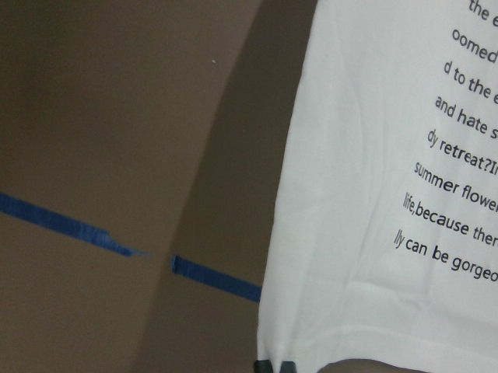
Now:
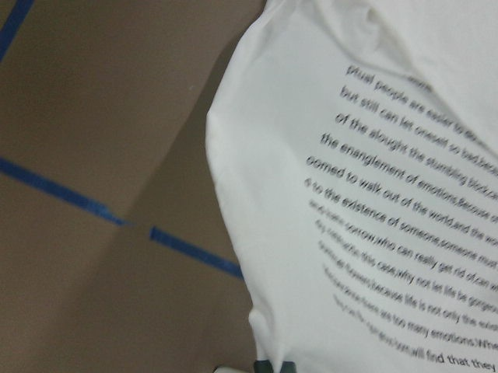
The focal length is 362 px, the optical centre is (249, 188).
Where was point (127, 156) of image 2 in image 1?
[132, 158]
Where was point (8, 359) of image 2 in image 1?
out of view
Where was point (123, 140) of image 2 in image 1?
[125, 135]
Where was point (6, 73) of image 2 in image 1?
out of view
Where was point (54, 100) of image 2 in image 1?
[25, 84]
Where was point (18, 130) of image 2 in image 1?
out of view
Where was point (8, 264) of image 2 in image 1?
out of view
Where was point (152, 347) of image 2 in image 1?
out of view
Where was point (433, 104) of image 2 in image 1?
out of view
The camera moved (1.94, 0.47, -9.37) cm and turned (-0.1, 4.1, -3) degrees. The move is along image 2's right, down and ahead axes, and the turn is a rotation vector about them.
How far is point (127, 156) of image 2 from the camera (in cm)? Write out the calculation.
Match in image 1: (132, 158)
Lens distortion: small
Without the rotation = (132, 158) rotated by (0.1, -4.1, 3) degrees = (104, 150)
Parallax in x = 104 - 127 = -23 px
Pixels from centre = 104 - 249 = -145 px
Depth = (focal length * move right - pixels from centre * move ahead) / parallax = (362 * 1.94 - (-145) * (-9.37)) / (-23) = (702.28 - 1358.65) / (-23) = -656.37 / (-23) = 28.5 cm
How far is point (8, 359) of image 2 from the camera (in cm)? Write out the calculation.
Match in image 1: out of view, so can't triangulate
Estimated depth: about 27.5 cm
